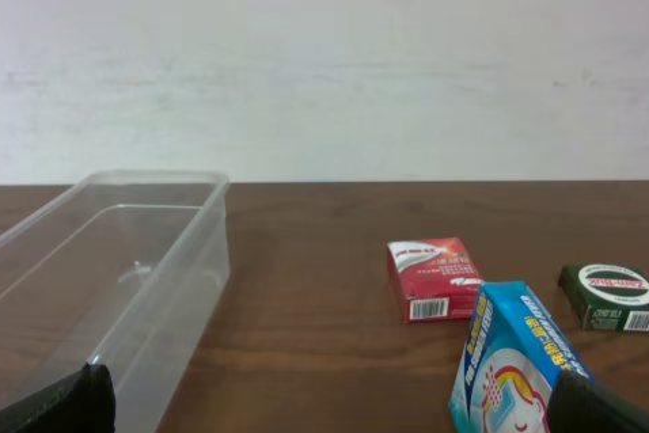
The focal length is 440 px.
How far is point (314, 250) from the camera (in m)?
0.461
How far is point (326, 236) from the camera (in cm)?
48.3
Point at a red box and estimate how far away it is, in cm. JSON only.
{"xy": [432, 280], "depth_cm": 35.5}
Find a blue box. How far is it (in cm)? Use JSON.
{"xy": [511, 387], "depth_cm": 20.5}
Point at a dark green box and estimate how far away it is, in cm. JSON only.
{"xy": [615, 296], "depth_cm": 34.4}
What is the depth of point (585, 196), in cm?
55.9
